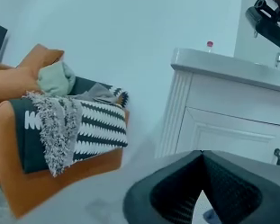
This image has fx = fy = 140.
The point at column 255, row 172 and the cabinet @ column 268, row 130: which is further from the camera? the cabinet @ column 268, row 130
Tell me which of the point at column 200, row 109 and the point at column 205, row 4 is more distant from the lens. the point at column 205, row 4
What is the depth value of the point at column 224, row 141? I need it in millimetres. 292 millimetres
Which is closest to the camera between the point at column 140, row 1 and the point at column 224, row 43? the point at column 224, row 43
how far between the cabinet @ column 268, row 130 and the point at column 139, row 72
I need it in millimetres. 770 millimetres
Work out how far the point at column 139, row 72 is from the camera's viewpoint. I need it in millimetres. 866 millimetres
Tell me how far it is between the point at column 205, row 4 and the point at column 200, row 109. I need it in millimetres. 855 millimetres
